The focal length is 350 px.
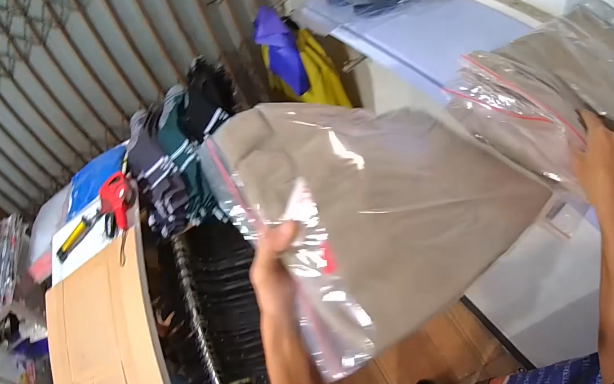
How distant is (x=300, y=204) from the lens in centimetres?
30.3

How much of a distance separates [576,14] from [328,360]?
74.3 cm

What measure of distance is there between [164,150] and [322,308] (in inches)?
39.36

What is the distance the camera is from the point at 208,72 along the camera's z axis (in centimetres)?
111.5

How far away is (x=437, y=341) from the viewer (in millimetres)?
1346

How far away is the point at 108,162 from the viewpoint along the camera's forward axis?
1.18 metres

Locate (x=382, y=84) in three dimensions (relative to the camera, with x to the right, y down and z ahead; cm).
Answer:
(28.2, -41.9, 128.2)

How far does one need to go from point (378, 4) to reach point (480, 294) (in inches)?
44.71

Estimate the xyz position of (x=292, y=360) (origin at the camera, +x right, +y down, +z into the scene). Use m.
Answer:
(-0.023, 0.179, 0.342)

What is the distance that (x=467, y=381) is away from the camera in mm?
1223

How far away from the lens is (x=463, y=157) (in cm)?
39.7

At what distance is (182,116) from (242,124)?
2.771 feet

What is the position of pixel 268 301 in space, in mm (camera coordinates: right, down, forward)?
(-39, 101, 314)

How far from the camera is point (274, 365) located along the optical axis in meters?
0.35

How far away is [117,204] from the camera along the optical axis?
0.93 meters

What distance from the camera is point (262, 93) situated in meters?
2.31
